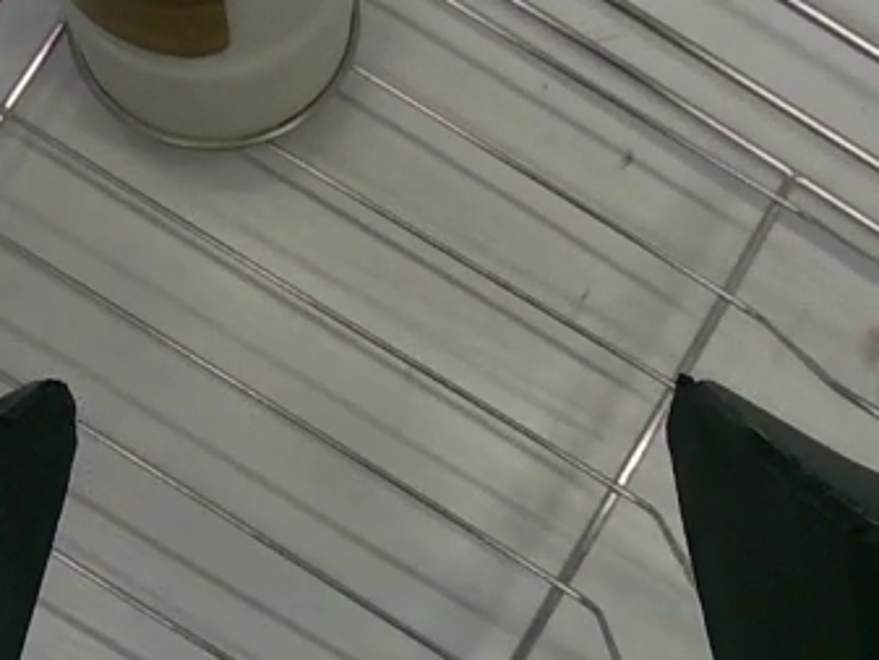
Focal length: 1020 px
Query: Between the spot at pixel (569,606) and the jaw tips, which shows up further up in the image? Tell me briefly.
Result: In the image, the jaw tips appear further up.
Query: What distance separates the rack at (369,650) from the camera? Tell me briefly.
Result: 28.4 centimetres, roughly.
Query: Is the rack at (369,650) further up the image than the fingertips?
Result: No.
